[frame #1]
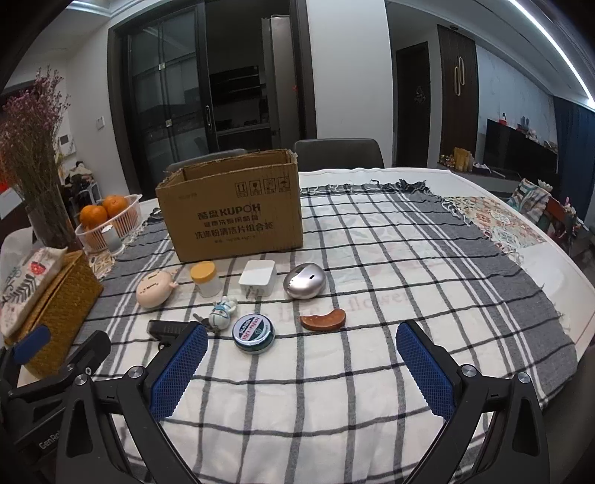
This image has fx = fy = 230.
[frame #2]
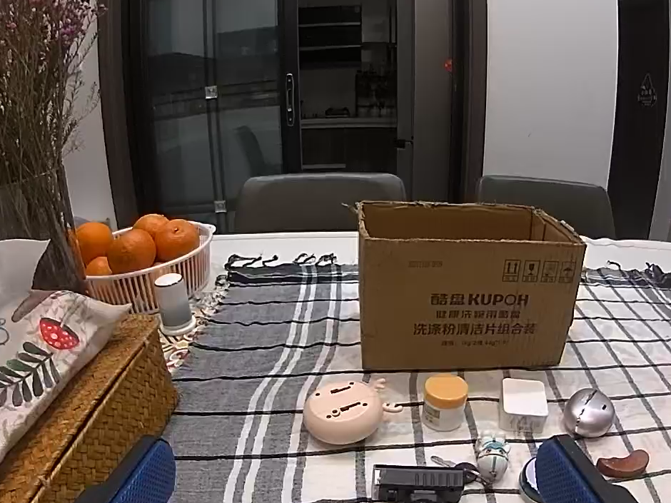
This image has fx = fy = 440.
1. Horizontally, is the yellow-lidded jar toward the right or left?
right
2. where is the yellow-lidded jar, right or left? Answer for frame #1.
left
